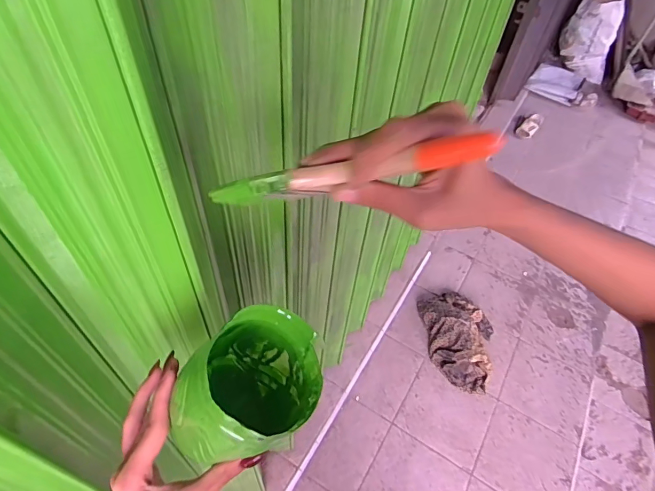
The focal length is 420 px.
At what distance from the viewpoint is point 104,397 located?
0.42 m

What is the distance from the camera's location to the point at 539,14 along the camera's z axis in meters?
2.11

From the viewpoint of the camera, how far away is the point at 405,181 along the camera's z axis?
0.834 ft

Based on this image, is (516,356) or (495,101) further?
(495,101)

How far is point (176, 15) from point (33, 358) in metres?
0.28

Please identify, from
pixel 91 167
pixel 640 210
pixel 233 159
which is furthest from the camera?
pixel 640 210

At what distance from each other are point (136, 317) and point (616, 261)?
0.41 metres

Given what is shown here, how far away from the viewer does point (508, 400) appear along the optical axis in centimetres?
147.5

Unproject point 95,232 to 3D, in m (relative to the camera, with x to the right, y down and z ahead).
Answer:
(-0.175, -0.010, 0.313)

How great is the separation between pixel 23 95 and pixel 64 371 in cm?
23.1

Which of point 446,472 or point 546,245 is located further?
point 446,472

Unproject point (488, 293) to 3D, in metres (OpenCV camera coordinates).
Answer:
(0.676, 0.201, 1.754)

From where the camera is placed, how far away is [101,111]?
0.823 feet

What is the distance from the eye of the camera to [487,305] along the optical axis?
1.75m

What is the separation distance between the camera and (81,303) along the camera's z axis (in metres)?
0.35

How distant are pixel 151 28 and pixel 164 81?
0.145 ft

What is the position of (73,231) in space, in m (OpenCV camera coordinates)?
(-0.185, -0.010, 0.304)

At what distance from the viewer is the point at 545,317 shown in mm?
1686

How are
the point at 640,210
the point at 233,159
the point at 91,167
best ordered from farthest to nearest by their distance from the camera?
the point at 640,210 > the point at 233,159 > the point at 91,167

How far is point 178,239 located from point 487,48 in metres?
1.15

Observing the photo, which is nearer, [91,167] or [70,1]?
[70,1]

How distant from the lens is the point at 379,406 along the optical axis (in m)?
1.43

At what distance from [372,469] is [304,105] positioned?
118.0cm
